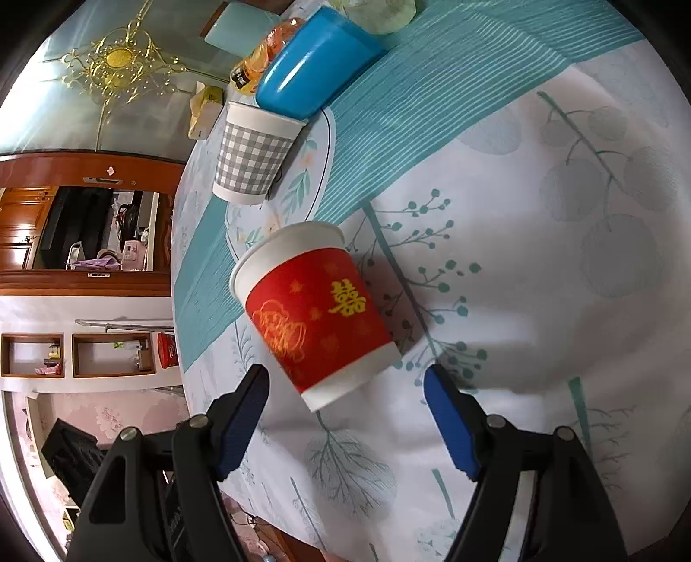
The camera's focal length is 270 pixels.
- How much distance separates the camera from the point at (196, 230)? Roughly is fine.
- Approximately 43cm
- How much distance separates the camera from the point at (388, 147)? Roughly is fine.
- Approximately 14cm
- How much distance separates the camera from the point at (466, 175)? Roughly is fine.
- Approximately 11cm
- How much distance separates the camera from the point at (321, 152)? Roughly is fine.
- Approximately 19cm
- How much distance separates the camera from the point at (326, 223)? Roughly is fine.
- Approximately 12cm
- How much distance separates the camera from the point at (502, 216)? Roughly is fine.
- Approximately 10cm
